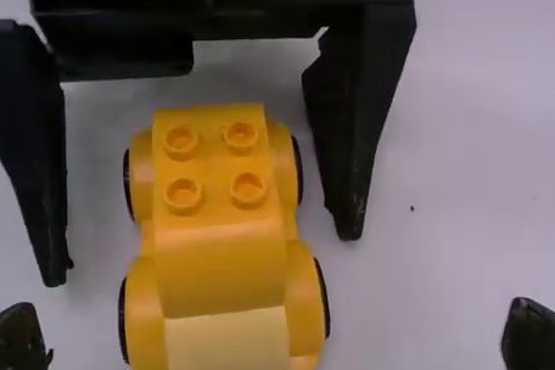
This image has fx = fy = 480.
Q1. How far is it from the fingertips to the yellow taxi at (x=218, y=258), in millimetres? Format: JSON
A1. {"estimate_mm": 28}

